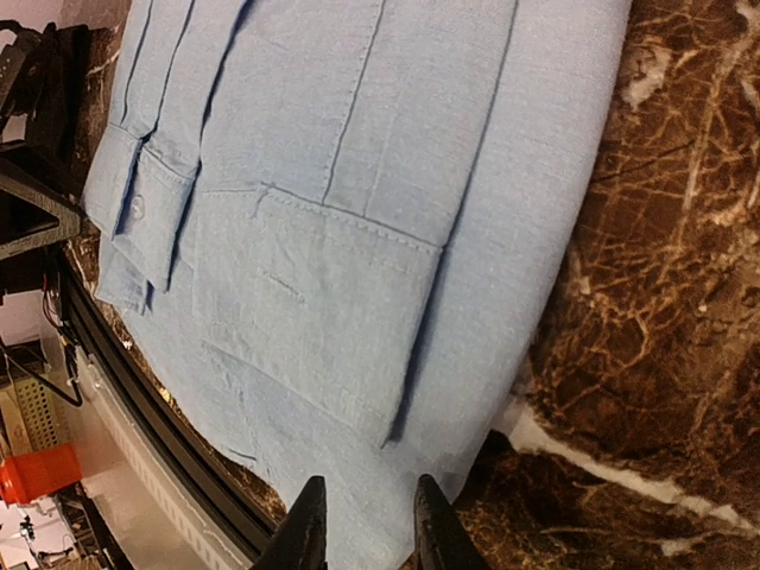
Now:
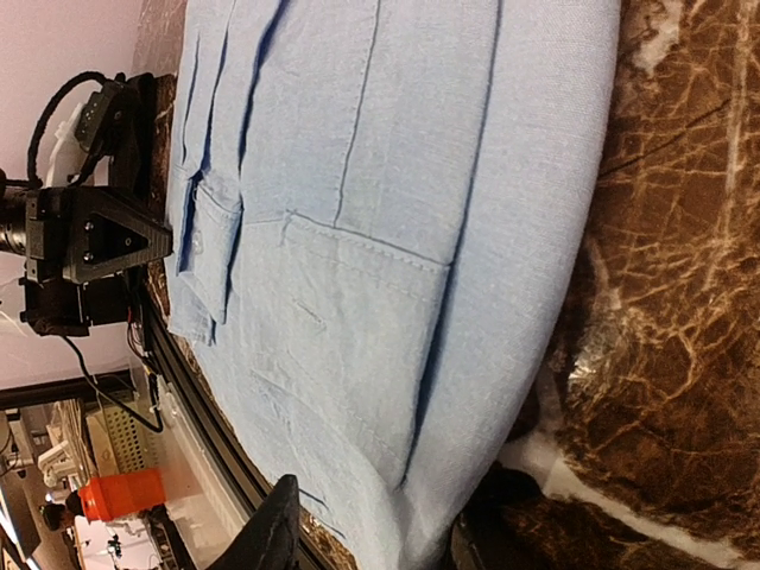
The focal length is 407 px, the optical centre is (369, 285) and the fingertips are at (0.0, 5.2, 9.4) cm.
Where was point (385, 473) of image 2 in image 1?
[371, 434]
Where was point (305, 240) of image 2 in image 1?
[286, 214]
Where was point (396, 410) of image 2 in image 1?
[385, 376]
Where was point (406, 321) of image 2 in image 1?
[401, 296]
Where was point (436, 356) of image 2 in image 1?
[427, 328]
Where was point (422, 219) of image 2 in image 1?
[420, 205]
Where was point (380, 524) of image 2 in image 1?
[353, 484]
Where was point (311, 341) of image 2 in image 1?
[285, 313]
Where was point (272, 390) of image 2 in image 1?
[226, 360]
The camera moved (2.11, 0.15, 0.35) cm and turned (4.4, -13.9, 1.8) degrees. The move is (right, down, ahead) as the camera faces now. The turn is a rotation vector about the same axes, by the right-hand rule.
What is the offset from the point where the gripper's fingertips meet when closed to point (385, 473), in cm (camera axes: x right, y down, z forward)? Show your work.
In image 1: (371, 434)
Lens distortion: small
With the camera's turn undone = (371, 434) rotated by (-4.4, 13.9, -1.8) degrees = (479, 475)
Parallax in x = 479 − 385 = 94 px
Pixels from centre = 479 − 369 = 110 px
Depth = (focal length × move right − pixels from centre × move ahead) ÷ parallax = (407 × 2.11 − 110 × 0.35) ÷ 94 = (858.77 − 38.5) ÷ 94 = 820.27 ÷ 94 = 8.7 cm
Right of the camera ≈ 0.4 cm
Down from the camera ≈ 4.3 cm
Offset = (right, down, depth) − fingertips = (0.4, 4.3, 8.7) − (0.0, 5.2, 9.4) = (0.4, -0.9, -0.7) cm
Would closing now pinch that exact spot? maybe
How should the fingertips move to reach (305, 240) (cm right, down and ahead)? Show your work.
In image 1: (286, 214)
Lens distortion: small
With the camera's turn undone = (286, 214) rotated by (-4.4, 13.9, -1.8) degrees = (385, 248)
Parallax in x = 385 − 305 = 80 px
Pixels from centre = 385 − 369 = 16 px
Depth = (focal length × move right − pixels from centre × move ahead) ÷ parallax = (407 × 2.11 − 16 × 0.35) ÷ 80 = (858.77 − 5.6) ÷ 80 = 853.17 ÷ 80 = 10.7 cm
Right of the camera = (x − centre x) × depth ÷ focal length = (305 − 369) × 10.7 ÷ 407 = -1.7 cm
Down from the camera = (y − centre y) × depth ÷ focal length = (240 − 285) × 10.7 ÷ 407 = -1.2 cm
Offset = (right, down, depth) − fingertips = (-1.7, -1.2, 10.7) − (0.0, 5.2, 9.4) = (-1.7, -6.4, 1.3) cm
Would closing now pinch that exact spot? no
